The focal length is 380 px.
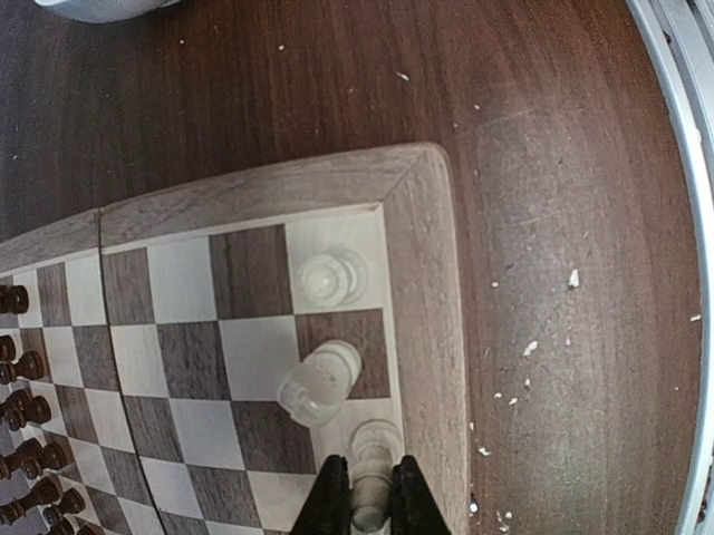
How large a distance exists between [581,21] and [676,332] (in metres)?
0.15

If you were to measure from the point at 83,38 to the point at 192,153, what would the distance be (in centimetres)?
14.8

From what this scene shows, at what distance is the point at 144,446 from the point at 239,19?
0.21 m

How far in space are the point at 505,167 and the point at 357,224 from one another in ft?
0.21

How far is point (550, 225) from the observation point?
5.23 inches

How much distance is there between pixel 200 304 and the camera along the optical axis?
128 mm

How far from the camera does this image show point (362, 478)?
3.30 inches

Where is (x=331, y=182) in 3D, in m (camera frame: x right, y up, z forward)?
(-0.011, 0.031, 0.119)

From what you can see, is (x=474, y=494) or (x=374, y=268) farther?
(x=474, y=494)

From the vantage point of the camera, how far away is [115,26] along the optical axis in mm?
159

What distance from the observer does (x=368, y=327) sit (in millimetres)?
120

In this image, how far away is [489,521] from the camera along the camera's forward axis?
14.2cm

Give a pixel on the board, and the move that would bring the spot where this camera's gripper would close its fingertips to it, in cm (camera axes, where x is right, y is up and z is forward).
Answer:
(417, 279), offset (1.5, 5.3, 2.4)

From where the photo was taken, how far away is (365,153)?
11.7 cm

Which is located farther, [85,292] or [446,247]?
[85,292]

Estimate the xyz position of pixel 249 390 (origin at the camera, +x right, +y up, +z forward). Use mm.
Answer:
(-43, -41, 127)

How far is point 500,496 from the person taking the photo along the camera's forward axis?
5.54 inches
